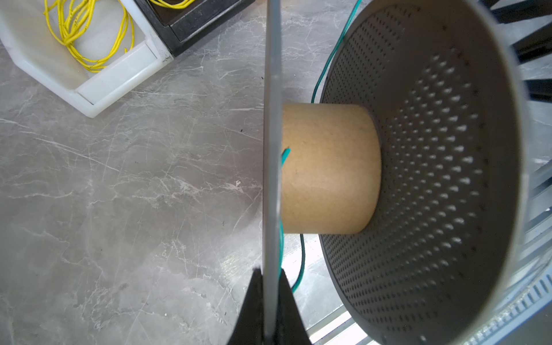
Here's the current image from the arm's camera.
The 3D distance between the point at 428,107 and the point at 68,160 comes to 37.4 centimetres.
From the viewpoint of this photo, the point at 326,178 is 9.9 centimetres away.
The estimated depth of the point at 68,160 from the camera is 25.6 centimetres.
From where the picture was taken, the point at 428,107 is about 7.3 centimetres away.
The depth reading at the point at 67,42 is 22.7 centimetres.
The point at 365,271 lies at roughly 11.2 centimetres from the camera.
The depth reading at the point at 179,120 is 25.7 centimetres.
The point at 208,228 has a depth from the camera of 25.2 centimetres.
